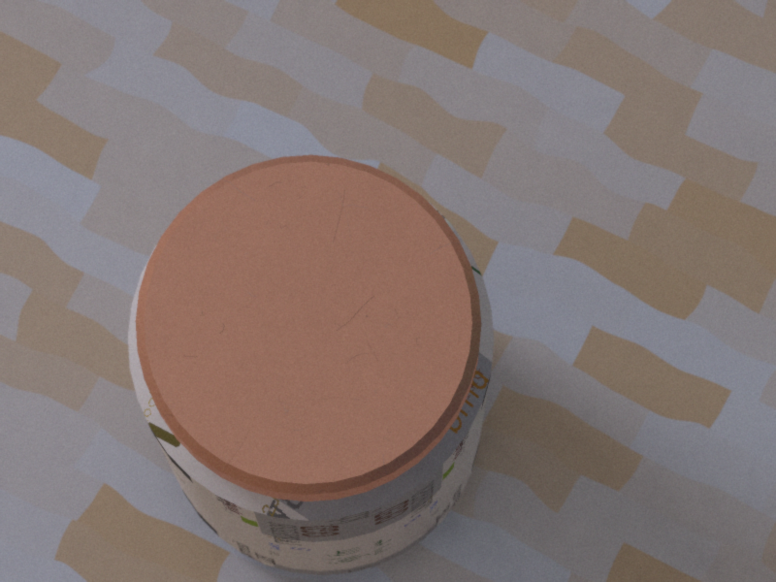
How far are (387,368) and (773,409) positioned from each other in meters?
0.17

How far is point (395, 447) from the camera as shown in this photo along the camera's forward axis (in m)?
0.65

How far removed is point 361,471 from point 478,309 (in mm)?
43

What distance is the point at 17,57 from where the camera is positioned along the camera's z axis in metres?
0.80

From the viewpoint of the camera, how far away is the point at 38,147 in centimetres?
79.8

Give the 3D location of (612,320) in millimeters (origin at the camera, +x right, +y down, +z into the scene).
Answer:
(58, 8, 789)

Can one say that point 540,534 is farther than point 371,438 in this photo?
Yes

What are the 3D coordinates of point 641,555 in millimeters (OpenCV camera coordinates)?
(64, 67, 777)

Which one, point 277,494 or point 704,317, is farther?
point 704,317

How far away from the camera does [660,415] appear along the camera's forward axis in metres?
0.78

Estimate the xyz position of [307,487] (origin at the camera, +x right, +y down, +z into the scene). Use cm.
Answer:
(-1.7, 4.1, 64.4)

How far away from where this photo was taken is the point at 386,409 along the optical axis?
64.6 centimetres

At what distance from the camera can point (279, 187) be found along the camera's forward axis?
0.66 m

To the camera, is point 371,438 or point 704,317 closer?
point 371,438

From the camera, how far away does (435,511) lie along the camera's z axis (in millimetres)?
737

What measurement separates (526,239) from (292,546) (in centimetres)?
12.2

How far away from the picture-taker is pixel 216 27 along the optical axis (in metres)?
0.80

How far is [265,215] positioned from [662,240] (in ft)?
0.55

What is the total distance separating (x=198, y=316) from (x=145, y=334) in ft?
0.04

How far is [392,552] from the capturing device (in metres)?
0.76

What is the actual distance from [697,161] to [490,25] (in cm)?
6.5
